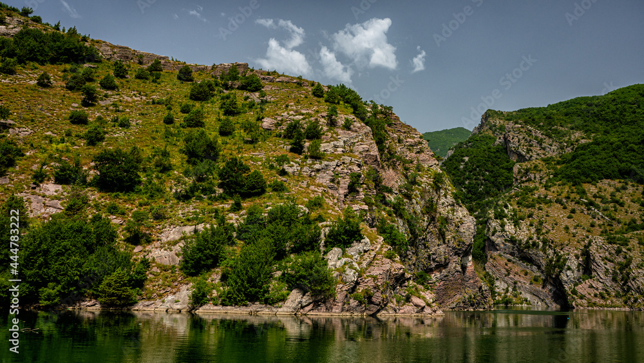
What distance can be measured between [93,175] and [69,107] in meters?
22.0

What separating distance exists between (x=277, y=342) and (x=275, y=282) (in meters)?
22.4

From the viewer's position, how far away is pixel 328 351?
23.6 metres

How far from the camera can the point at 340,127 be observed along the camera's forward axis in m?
79.4

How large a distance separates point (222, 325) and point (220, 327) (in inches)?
37.1

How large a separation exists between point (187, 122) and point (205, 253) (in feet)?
125

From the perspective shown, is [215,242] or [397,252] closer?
[215,242]

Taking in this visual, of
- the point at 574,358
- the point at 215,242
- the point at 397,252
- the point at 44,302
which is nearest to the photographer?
the point at 574,358

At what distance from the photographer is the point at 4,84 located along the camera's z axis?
65.8 meters

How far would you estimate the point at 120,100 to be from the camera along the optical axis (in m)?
77.4

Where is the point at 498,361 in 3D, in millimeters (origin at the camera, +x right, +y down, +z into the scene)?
(11307, 11492, 23031)

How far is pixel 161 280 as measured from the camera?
47.5 m

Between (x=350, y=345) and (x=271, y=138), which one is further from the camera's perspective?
(x=271, y=138)

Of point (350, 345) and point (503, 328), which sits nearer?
point (350, 345)

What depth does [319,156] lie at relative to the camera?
7138 centimetres

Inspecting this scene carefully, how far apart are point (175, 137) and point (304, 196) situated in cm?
3037

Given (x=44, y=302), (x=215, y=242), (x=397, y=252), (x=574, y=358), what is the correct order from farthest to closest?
(x=397, y=252) > (x=215, y=242) > (x=44, y=302) > (x=574, y=358)

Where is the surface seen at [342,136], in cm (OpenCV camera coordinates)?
(435, -967, 7725)

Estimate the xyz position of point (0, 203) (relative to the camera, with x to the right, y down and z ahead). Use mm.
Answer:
(-41317, 2812, 46250)

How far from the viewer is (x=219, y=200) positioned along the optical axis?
60.2 metres

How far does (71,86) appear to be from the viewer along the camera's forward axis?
7400cm

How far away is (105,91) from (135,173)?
106 ft

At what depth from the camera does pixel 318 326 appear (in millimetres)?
36562
